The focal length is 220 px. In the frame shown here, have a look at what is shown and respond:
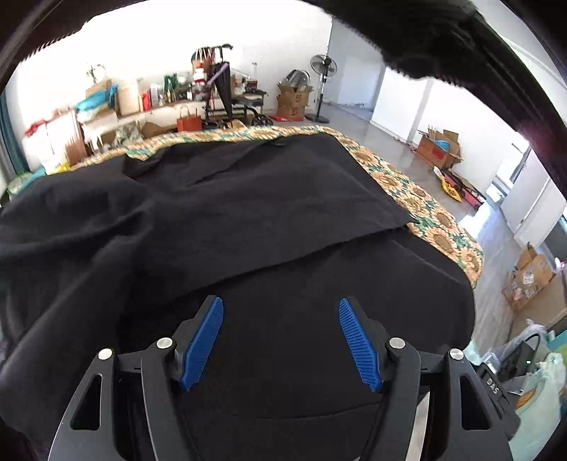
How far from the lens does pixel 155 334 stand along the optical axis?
16.5 centimetres

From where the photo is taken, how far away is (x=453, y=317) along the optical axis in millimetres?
221

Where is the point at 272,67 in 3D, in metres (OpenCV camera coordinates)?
(-0.131, -2.165, 2.102)

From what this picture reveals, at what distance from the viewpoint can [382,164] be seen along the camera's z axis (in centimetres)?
50.1

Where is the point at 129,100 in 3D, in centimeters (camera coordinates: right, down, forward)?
(-148.9, -135.9, 139.3)

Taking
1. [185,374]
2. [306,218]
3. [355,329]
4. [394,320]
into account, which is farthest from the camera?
[306,218]

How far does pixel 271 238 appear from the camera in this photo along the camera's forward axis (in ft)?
0.87

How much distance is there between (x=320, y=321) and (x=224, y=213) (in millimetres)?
176

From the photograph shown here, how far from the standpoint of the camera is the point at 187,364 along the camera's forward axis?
0.213 ft

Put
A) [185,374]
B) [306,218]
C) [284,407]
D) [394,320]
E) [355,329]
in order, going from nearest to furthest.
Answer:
[185,374] < [355,329] < [284,407] < [394,320] < [306,218]

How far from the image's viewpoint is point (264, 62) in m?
2.00

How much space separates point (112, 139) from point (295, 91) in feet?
7.22

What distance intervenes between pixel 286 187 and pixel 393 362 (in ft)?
0.98

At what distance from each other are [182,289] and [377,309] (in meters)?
0.21

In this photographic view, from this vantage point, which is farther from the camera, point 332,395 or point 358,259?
point 358,259

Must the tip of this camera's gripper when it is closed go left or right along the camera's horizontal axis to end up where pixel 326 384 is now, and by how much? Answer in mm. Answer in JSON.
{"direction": "right", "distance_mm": 39}

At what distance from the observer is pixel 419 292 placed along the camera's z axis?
246mm

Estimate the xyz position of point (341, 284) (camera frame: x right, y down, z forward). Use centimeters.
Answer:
(6.7, 5.0, 24.1)

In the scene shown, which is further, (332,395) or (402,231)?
(402,231)

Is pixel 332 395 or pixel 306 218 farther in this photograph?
pixel 306 218

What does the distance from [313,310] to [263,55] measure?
9.468 ft

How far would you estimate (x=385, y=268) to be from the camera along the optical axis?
0.870 ft

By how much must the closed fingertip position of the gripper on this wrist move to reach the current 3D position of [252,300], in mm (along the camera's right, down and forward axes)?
(-30, 25, 81)

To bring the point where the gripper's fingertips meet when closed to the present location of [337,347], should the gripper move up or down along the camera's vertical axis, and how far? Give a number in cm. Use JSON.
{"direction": "down", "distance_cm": 6.9}

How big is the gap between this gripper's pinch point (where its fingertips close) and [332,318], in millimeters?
106

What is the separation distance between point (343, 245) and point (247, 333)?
0.537 feet

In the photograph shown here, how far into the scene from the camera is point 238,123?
6.646 ft
